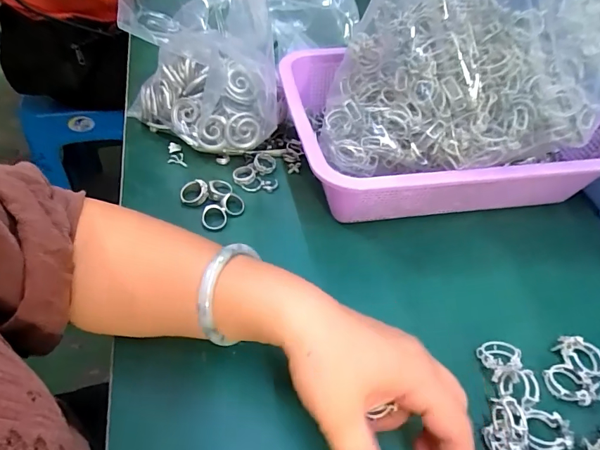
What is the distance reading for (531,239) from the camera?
0.419m

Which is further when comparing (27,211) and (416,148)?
(416,148)

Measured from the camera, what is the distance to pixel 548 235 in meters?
0.424

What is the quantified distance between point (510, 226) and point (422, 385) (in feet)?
0.853

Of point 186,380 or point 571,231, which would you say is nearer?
point 186,380

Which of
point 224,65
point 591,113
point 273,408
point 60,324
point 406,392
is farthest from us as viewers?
point 224,65

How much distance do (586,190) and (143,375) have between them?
1.468 ft

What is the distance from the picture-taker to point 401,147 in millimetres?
375

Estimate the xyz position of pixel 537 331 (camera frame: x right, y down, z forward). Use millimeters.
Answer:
(188, 85, 351)

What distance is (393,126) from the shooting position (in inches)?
15.01

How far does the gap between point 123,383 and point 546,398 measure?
0.304 metres

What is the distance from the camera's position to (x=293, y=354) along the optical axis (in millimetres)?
232

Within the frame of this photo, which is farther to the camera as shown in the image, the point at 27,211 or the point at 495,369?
the point at 495,369

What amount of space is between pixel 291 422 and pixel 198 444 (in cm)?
6.3

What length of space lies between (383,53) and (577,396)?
0.311 m

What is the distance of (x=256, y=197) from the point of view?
423 millimetres

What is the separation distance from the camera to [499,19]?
37.8cm

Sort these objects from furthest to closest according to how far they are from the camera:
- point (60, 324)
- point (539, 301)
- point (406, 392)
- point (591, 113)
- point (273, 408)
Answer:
1. point (539, 301)
2. point (591, 113)
3. point (273, 408)
4. point (60, 324)
5. point (406, 392)

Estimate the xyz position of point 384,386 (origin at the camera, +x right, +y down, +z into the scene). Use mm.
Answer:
(44, 86, 228)

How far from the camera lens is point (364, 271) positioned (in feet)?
1.233

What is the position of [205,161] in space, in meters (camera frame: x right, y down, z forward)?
(-0.103, -0.069, 0.448)

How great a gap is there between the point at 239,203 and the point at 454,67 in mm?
220

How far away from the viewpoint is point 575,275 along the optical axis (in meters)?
0.393
